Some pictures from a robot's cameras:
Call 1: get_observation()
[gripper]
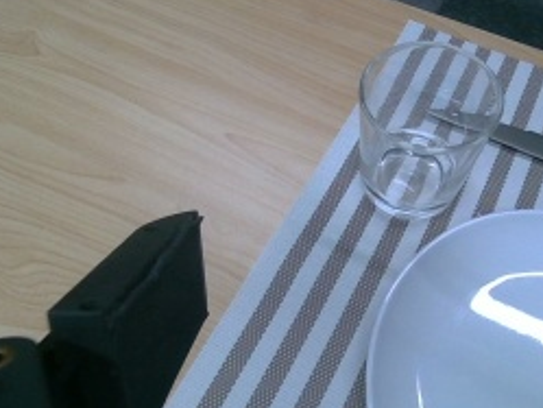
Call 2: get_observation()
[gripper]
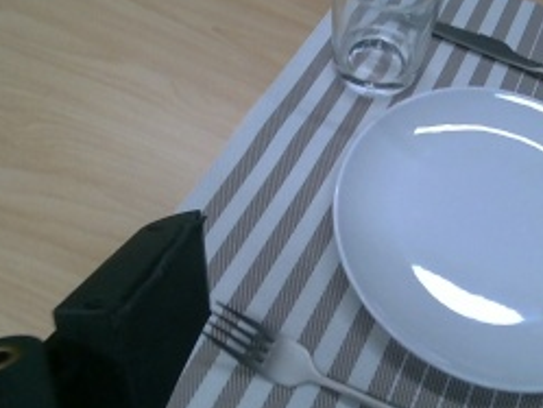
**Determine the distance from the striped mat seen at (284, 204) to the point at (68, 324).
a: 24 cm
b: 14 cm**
a

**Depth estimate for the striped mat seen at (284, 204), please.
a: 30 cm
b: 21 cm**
a

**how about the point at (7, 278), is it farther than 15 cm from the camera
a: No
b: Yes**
b

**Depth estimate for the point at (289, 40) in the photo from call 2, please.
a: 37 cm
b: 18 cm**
a

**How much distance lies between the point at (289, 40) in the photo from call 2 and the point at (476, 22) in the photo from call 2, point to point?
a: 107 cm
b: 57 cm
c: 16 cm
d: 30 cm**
c

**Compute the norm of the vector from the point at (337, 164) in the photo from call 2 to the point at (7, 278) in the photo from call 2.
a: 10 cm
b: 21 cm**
b

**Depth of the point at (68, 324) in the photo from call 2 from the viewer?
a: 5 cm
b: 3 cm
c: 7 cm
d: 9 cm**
c

